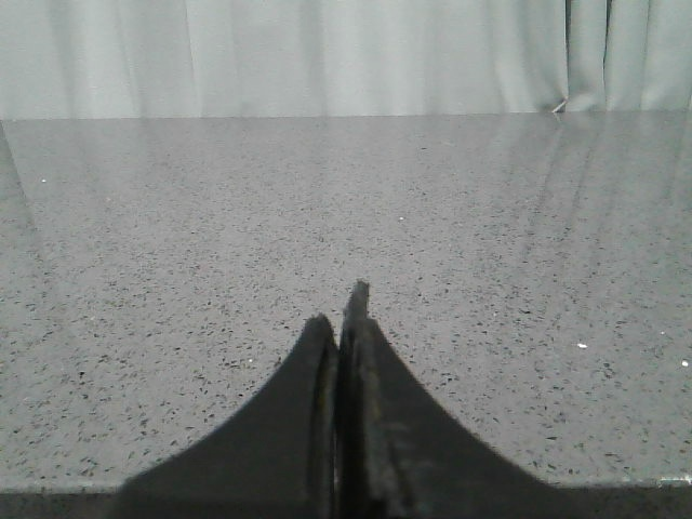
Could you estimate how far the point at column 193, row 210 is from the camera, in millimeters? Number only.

437

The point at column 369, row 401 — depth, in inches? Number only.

3.1

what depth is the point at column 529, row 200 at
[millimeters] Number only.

444

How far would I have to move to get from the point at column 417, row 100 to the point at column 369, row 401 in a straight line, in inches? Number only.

28.7

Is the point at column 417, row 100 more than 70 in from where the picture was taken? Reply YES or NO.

NO.

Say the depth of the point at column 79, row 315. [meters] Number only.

0.293

